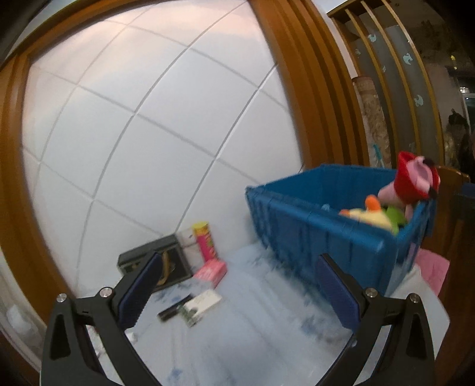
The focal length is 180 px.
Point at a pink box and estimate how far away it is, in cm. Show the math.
Position in the image: (213, 271)
Edges: (203, 265), (222, 278)
Apparent size = √((222 - 203)² + (278 - 265)²) = 23 px
Physical size ≈ 8.7 cm
Distance from the camera = focal length × physical size / apparent size = 180 × 8.7 / 23 = 68.1 cm
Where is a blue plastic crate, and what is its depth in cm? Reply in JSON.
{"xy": [291, 221], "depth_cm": 41.5}
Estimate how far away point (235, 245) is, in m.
0.882
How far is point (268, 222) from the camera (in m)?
0.559
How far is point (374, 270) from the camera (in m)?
0.205
